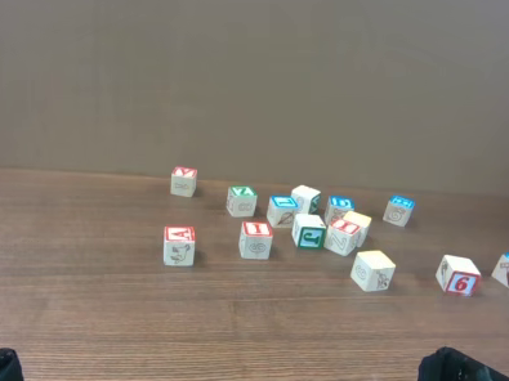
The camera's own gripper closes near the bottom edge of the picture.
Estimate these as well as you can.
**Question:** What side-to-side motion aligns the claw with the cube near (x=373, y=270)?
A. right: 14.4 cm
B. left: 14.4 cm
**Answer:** A

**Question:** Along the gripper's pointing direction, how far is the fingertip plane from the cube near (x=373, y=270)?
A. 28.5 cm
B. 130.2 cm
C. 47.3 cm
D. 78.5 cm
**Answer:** A

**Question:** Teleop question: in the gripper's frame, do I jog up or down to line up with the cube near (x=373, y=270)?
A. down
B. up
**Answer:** A

